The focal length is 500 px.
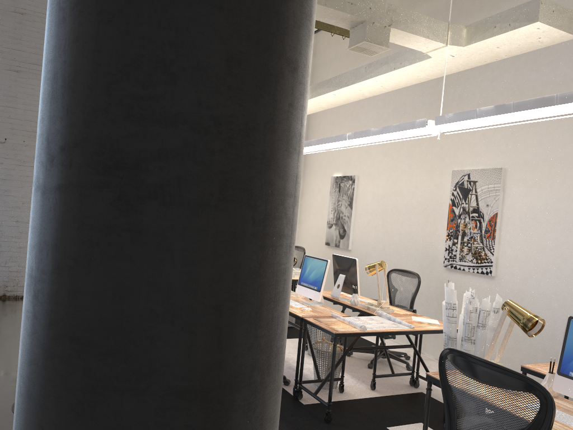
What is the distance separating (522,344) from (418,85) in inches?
142

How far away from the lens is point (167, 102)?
0.78 metres

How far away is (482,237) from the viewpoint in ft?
18.2

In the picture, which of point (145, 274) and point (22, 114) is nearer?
point (145, 274)

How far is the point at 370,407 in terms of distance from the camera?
4.33 metres

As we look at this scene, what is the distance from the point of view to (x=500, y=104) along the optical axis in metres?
3.49

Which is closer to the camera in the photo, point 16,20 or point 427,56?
point 427,56

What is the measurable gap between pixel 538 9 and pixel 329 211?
5.31 metres

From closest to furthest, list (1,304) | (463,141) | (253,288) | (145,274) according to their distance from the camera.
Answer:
(145,274) < (253,288) < (463,141) < (1,304)

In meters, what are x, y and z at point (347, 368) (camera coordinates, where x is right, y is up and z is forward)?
(0.67, -1.59, 5.42)

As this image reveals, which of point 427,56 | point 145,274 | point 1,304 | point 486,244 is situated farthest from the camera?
point 1,304

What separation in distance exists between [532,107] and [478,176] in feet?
8.17

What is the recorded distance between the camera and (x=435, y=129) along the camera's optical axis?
4205 mm

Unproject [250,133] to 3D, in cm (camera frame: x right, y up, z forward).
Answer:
(-6, 15, 84)

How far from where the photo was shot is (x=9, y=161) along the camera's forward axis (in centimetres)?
730

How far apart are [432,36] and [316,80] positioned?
5528 mm

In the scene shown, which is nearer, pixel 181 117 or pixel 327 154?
pixel 181 117

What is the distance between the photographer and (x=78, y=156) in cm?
80

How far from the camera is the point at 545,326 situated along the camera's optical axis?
4.85 m

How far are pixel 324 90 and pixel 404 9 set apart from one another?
2219 mm

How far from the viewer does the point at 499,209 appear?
540 centimetres

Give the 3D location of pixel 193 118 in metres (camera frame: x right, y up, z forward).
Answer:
(-0.15, 0.17, 0.79)

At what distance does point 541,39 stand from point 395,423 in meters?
3.20
